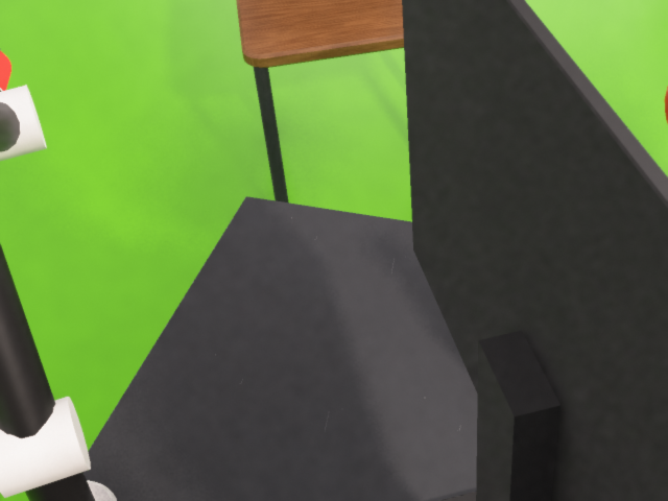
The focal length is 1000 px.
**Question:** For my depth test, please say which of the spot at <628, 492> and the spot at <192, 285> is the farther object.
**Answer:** The spot at <192, 285>

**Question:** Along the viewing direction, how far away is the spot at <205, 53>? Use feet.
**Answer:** Approximately 9 feet

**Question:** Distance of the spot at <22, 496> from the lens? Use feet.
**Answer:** Approximately 6 feet

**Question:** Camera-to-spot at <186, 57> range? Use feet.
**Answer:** Approximately 9 feet

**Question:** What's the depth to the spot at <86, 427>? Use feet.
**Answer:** Approximately 6 feet

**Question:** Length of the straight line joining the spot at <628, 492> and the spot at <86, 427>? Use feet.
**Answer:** Approximately 5 feet

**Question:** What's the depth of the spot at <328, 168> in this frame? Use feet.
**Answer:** Approximately 8 feet

